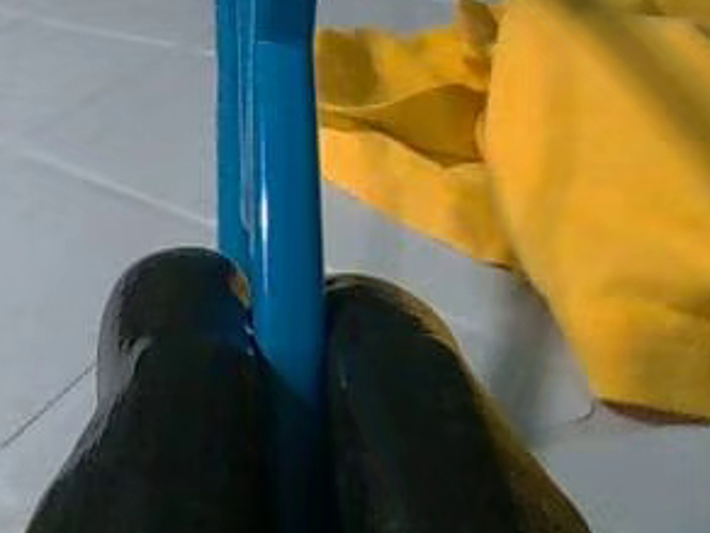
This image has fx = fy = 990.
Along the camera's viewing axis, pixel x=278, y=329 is 79 millimetres out.
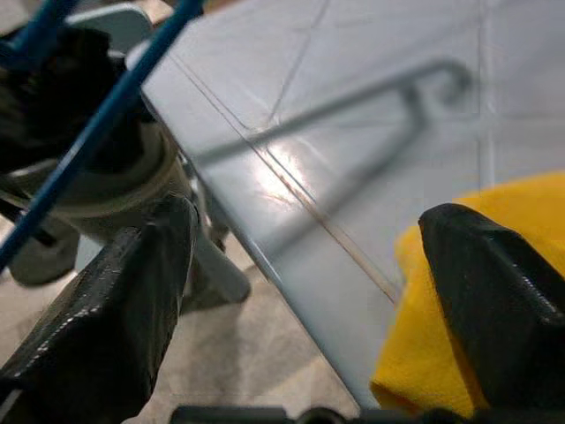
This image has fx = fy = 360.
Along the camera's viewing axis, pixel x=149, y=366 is 69 millimetres out.
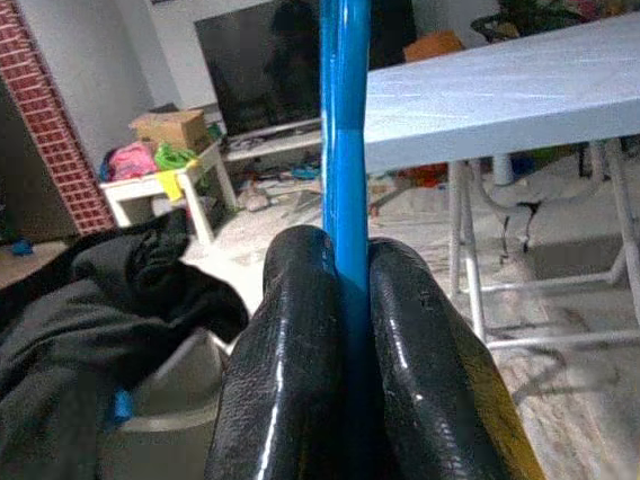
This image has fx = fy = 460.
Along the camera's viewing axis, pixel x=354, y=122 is 87 millimetres out.
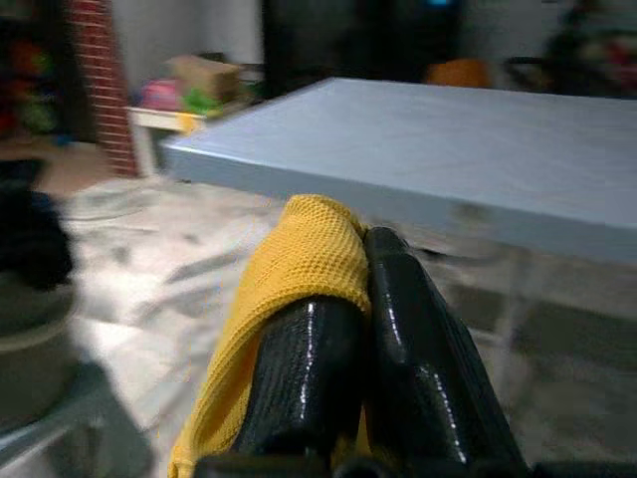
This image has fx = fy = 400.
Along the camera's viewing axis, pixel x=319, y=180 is 448 millimetres out.
